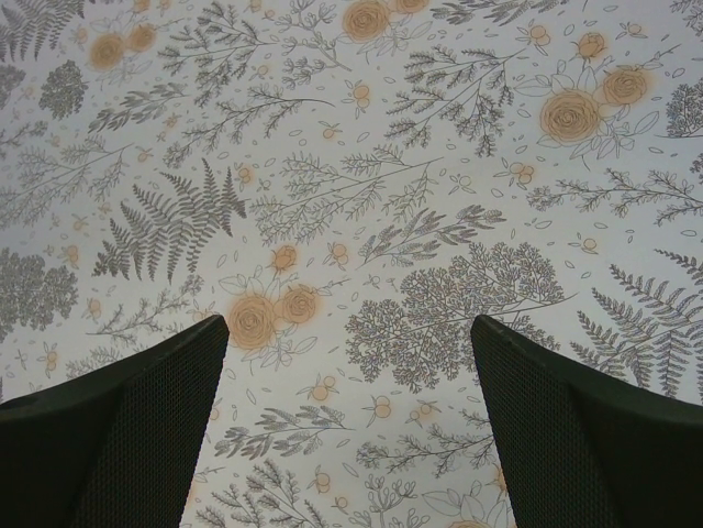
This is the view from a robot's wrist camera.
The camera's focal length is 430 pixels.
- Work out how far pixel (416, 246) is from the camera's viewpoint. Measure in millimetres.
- It's 316 millimetres away.
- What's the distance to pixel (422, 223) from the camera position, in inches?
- Roughly 12.5 inches from the viewpoint.
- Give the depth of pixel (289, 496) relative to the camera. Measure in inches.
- 12.2 inches from the camera.
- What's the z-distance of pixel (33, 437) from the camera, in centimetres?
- 6.0 centimetres, roughly.
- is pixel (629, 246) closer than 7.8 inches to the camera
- no
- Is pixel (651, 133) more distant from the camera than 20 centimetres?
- yes
